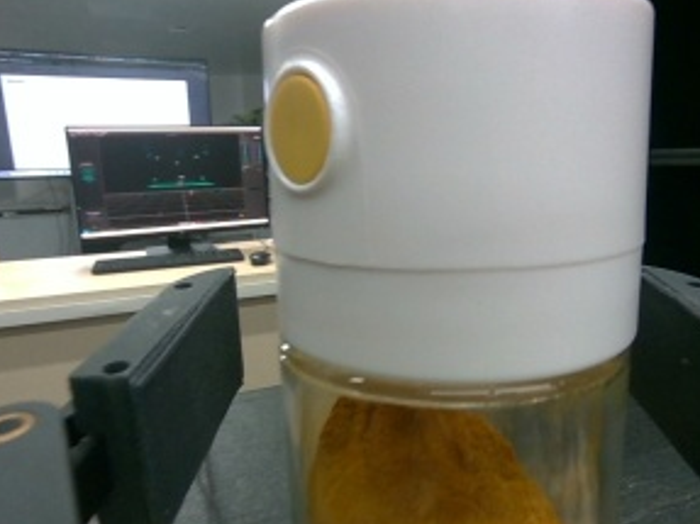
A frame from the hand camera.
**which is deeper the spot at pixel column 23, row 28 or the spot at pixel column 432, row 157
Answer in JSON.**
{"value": "spot at pixel column 23, row 28"}

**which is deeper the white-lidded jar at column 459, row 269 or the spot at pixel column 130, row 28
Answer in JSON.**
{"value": "spot at pixel column 130, row 28"}

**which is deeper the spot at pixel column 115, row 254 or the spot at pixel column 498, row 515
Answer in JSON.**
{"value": "spot at pixel column 115, row 254"}

